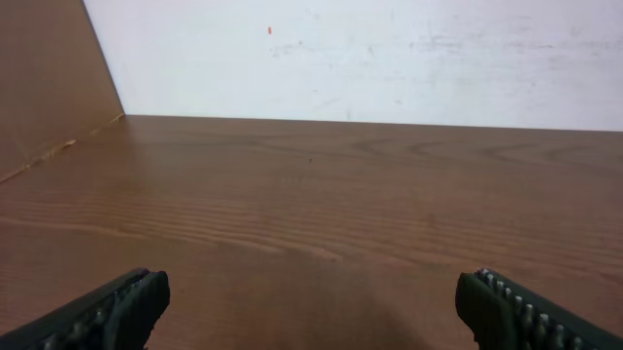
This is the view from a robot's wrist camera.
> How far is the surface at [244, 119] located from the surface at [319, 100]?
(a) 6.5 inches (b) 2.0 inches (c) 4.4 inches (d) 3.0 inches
a
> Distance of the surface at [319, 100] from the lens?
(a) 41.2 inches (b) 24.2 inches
b
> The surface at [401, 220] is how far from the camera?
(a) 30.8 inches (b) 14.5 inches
b
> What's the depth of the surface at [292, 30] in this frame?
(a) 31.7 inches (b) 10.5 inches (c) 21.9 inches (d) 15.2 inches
c
